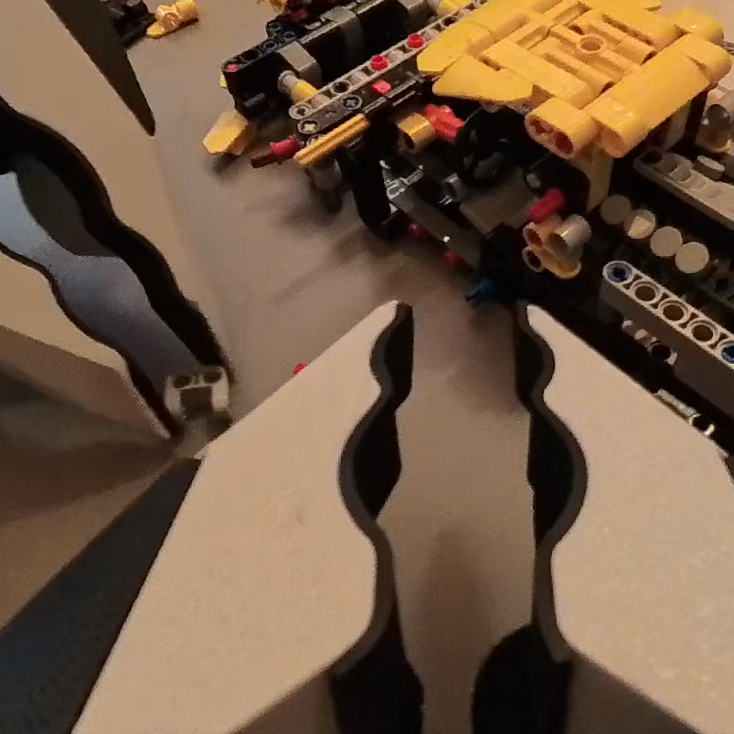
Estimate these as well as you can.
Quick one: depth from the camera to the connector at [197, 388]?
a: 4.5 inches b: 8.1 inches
b: 8.1 inches
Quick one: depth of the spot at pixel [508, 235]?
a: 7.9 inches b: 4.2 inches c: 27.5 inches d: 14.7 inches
a: 7.9 inches
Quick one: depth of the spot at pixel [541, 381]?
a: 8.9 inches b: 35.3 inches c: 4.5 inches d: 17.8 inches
c: 4.5 inches
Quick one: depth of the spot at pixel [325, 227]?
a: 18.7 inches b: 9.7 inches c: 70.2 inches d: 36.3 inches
b: 9.7 inches
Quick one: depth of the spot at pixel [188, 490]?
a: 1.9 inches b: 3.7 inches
b: 3.7 inches
